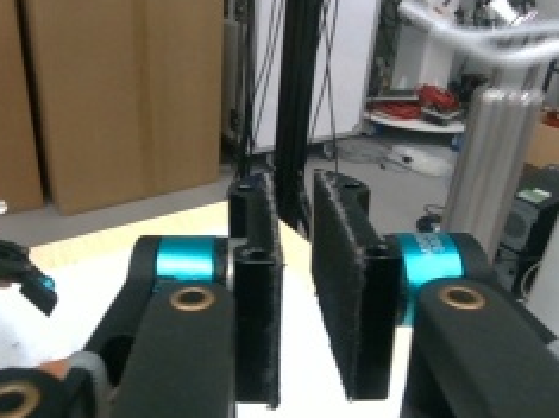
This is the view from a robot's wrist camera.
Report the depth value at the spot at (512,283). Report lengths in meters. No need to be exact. 1.8 meters
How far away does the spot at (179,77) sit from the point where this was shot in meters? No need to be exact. 2.2 meters
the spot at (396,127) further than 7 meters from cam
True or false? false
